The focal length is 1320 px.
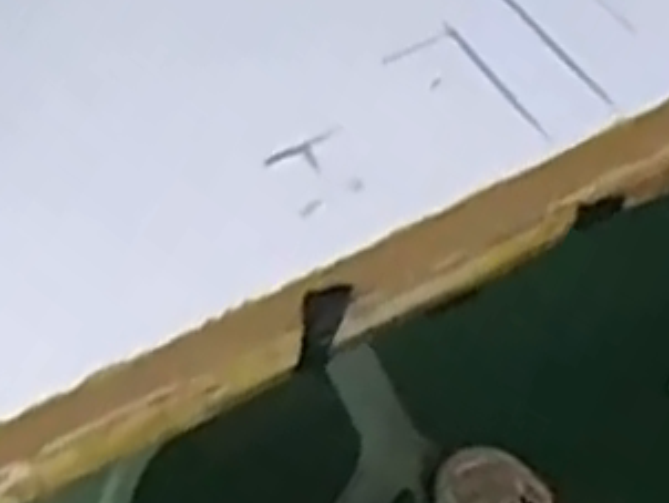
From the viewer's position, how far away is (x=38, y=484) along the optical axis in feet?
1.07

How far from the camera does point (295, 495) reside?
1157 mm

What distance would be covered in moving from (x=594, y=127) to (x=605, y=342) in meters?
0.88

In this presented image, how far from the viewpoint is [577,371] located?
119.2 cm

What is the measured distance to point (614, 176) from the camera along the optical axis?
0.34m

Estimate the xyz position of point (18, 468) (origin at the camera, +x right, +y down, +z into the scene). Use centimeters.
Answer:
(-7.3, 5.0, 32.3)

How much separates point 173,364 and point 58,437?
1.22 inches

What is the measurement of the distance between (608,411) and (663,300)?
0.11 meters

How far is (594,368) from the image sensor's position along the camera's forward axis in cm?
118.7

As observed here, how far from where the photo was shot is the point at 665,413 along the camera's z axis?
1.18m

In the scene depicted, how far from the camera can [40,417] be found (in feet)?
1.05

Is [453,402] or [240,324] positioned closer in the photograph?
[240,324]

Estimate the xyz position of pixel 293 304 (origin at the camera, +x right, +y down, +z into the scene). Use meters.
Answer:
(-0.010, 0.013, 0.325)

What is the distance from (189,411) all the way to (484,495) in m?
0.74

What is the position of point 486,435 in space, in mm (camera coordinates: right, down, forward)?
(139, 168, 1208)

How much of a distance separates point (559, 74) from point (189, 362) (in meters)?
0.12

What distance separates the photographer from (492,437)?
1210mm

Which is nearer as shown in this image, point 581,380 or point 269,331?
point 269,331

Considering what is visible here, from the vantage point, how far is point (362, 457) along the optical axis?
111.2 centimetres
